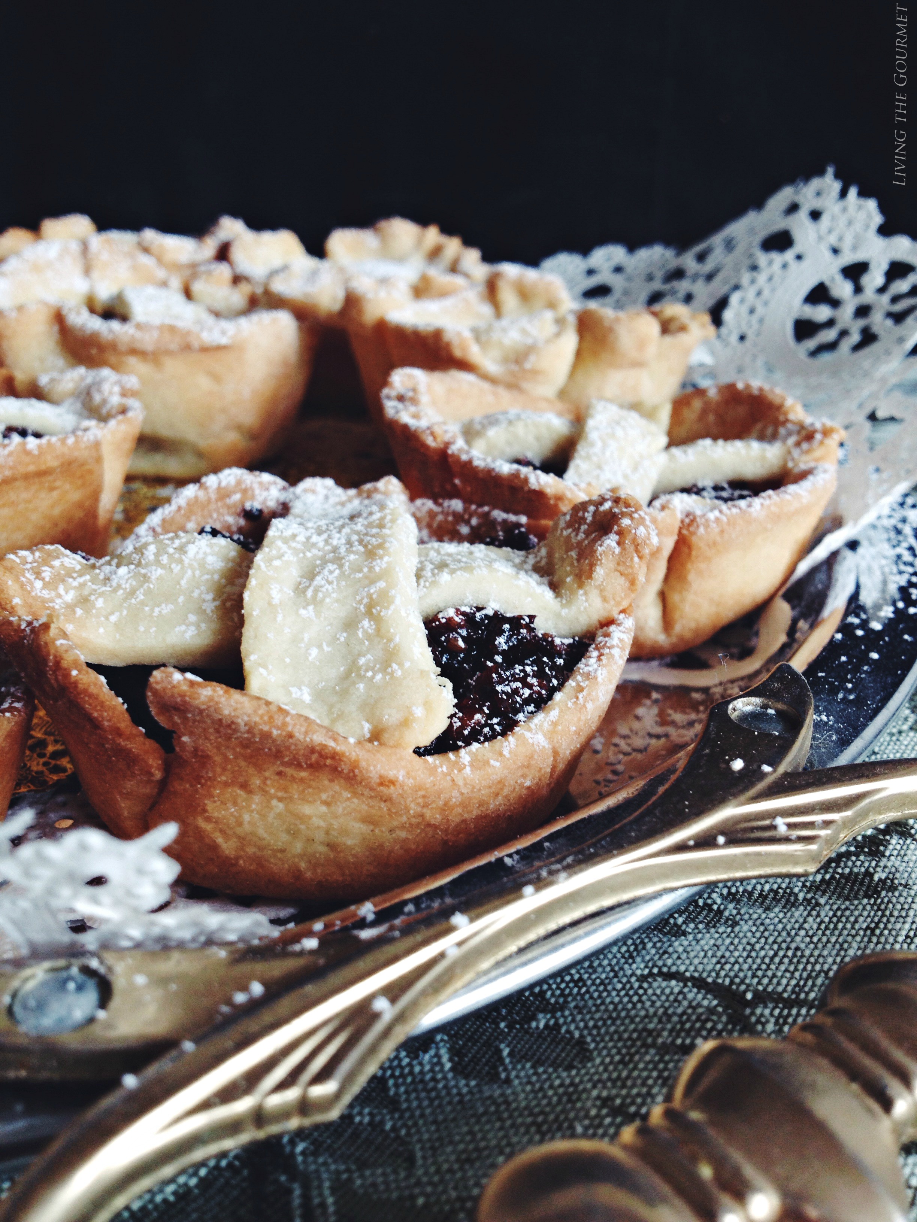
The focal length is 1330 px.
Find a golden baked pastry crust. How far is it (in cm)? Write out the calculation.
Location: (686, 527)
Edge pixels: (385, 428), (811, 534)
Size in the image = √((811 - 385)² + (534 - 428)²) = 439 px
Physical size ≈ 7.2 cm
Depth = focal length · physical size / size in the image = 1330 · 7.2 / 439 = 21.8 cm
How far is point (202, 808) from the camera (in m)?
0.16
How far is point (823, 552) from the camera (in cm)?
22.5
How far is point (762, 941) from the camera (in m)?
0.16
